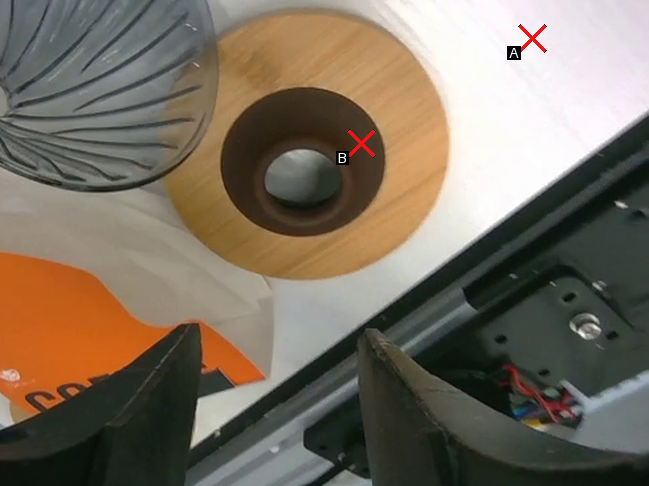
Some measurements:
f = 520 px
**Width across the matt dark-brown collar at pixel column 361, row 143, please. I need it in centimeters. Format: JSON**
{"estimate_cm": 6.9}

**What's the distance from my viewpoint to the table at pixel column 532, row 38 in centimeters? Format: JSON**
{"estimate_cm": 19.1}

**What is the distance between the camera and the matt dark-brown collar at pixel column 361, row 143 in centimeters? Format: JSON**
{"estimate_cm": 21.4}

